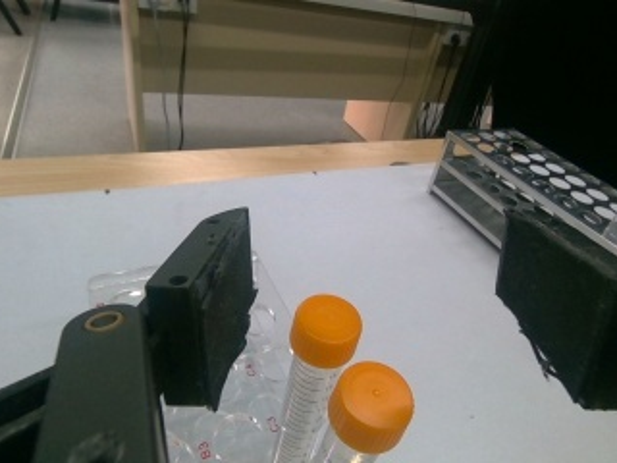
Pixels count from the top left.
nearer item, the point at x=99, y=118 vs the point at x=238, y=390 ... The point at x=238, y=390.
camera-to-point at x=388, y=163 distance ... 541 mm.
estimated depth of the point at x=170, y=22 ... 1323 mm.
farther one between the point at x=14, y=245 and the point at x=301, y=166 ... The point at x=301, y=166.
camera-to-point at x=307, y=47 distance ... 1518 mm.
